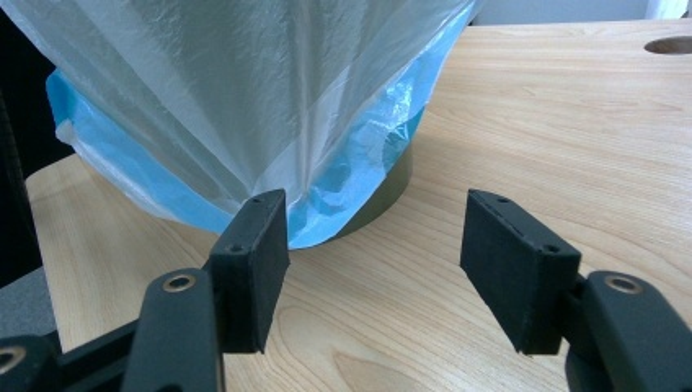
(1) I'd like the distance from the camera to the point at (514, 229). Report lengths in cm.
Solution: 7.8 centimeters.
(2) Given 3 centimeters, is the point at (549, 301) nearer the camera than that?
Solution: No
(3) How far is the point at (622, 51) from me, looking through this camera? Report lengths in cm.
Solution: 34.5 centimeters or so.
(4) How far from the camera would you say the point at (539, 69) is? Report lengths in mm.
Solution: Around 356 millimeters.
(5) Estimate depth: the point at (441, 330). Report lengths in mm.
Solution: About 157 millimeters.
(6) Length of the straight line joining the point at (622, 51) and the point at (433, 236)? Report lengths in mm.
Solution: roughly 309 millimeters
